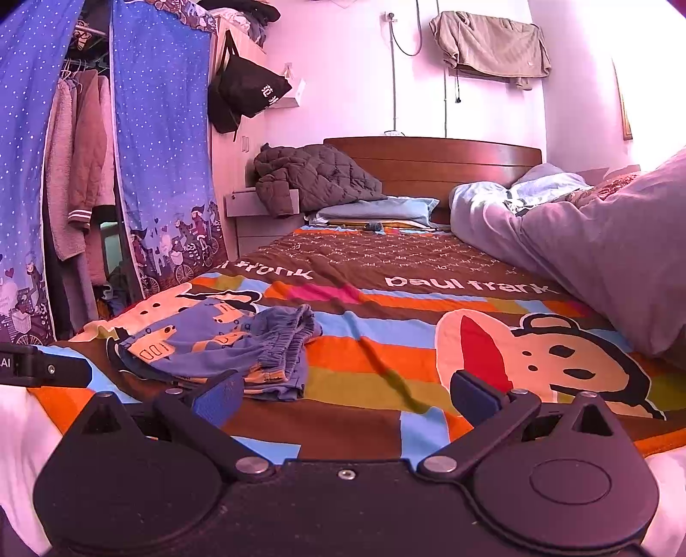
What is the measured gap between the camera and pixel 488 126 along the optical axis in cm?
185.2

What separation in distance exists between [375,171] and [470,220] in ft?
3.111

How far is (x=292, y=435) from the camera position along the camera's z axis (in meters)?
0.243

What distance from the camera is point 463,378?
11.0 centimetres

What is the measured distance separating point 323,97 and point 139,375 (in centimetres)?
224.8

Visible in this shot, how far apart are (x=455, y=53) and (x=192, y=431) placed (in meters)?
2.301

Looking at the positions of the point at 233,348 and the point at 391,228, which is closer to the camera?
the point at 233,348

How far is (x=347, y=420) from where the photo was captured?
0.259m

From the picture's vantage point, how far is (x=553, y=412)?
0.075 m

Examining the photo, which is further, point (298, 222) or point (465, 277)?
point (298, 222)

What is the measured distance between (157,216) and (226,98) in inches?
29.16

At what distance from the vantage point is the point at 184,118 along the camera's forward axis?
43.69 inches

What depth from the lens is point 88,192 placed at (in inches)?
26.80

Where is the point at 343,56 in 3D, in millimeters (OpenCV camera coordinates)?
(-29, -1719, 1848)

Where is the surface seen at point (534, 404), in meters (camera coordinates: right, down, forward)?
(0.053, 0.031, 0.076)

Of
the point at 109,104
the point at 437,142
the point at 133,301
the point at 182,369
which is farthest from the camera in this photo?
the point at 437,142

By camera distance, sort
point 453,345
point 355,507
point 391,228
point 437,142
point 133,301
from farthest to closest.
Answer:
point 437,142, point 391,228, point 133,301, point 453,345, point 355,507

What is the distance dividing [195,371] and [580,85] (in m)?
2.191

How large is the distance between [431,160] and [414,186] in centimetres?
21.8

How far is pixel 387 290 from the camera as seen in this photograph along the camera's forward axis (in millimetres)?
678

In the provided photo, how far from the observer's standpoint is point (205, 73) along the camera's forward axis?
1.182 m

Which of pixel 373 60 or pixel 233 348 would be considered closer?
pixel 233 348

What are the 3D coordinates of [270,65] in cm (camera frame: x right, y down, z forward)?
(-58.6, -174.8, 193.7)
